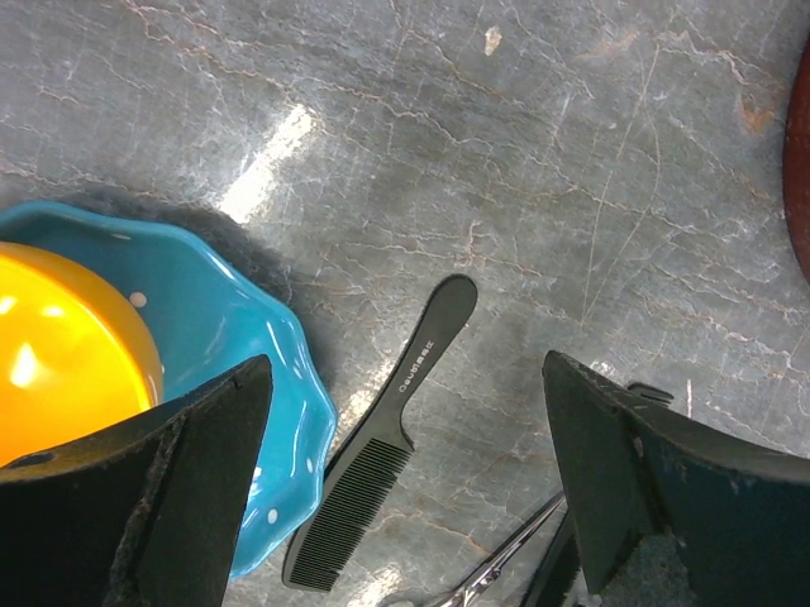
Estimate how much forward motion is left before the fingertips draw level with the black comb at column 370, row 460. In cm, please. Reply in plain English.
The black comb at column 370, row 460 lies ahead of the gripper tips, along the gripper axis, by 2.2 centimetres.
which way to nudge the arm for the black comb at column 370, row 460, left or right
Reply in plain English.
Compared with the jaws, the black comb at column 370, row 460 is off to the left.
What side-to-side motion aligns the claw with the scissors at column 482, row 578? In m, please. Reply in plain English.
Lining my fingers up with the scissors at column 482, row 578 takes a sideways move of 0.044 metres to the right.
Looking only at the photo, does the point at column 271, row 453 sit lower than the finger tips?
Yes.
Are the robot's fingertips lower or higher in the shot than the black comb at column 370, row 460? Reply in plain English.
In the shot, the robot's fingertips appear higher than the black comb at column 370, row 460.
